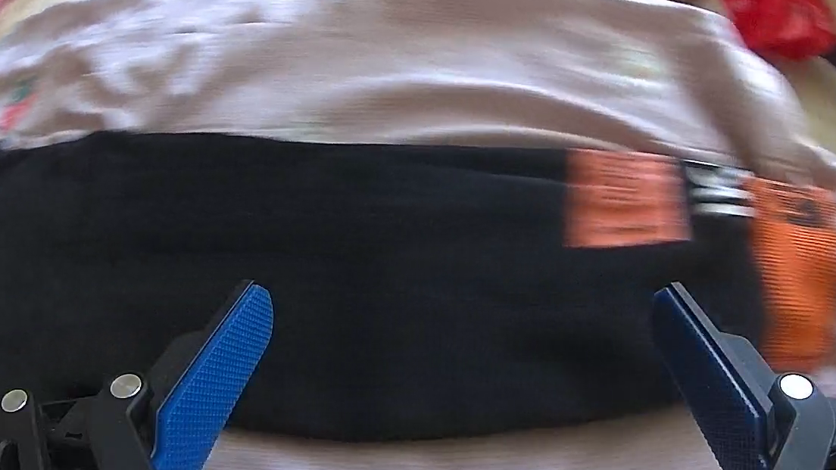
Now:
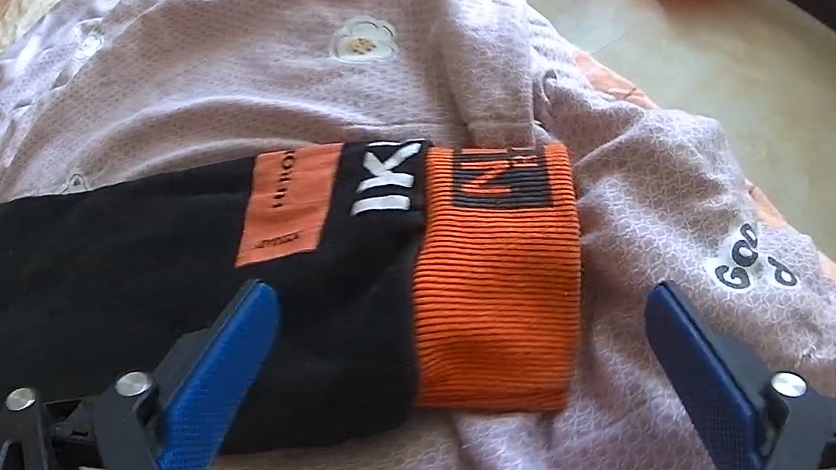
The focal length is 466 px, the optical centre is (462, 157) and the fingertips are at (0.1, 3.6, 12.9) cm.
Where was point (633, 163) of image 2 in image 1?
out of view
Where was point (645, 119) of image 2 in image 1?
out of view
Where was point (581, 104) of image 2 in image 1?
[822, 160]
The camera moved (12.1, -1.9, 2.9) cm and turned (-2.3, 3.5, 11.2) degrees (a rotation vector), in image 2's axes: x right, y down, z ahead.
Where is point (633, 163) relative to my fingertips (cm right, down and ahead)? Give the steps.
Same point in image 1: out of view, so can't triangulate
Depth by eye ≈ 13.5 cm
Right of the camera ≈ 5.2 cm
Down from the camera ≈ 0.2 cm
From the fingertips = (right, down, depth) - fingertips = (5.2, 0.2, 13.5) - (0.1, 3.6, 12.9) = (5.1, -3.4, 0.6) cm
Between the fingers? no
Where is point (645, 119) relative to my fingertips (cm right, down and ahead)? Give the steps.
Same point in image 1: out of view, so can't triangulate
Depth by eye ≈ 14.0 cm
Right of the camera ≈ 5.8 cm
Down from the camera ≈ -1.2 cm
From the fingertips = (right, down, depth) - fingertips = (5.8, -1.2, 14.0) - (0.1, 3.6, 12.9) = (5.7, -4.8, 1.1) cm
Between the fingers? no
